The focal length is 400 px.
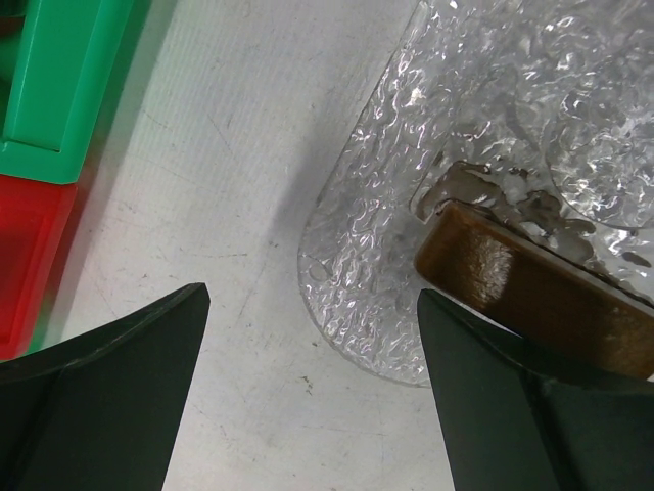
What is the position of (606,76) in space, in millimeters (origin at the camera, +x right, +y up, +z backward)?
(98, 60, -137)

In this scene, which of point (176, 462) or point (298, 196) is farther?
point (176, 462)

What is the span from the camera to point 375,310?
7.52 inches

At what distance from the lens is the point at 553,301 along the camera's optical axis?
4.07 inches

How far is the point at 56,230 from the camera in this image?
189mm

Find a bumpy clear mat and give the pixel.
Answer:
[368,246]

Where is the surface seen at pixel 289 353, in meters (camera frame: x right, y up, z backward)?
(-0.019, -0.055, -0.213)

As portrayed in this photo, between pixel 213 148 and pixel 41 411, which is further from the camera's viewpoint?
pixel 213 148

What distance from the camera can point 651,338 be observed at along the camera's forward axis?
9.7 centimetres

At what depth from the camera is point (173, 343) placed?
0.388 ft

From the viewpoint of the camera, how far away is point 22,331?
0.217m

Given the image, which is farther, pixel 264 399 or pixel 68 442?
pixel 264 399

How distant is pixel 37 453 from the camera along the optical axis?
0.065 metres

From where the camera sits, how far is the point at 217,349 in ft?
0.737

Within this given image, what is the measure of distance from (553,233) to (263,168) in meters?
0.122

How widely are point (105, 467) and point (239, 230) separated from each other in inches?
4.91

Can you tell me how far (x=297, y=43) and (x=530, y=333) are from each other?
0.443 feet

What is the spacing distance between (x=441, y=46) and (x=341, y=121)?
0.152 ft
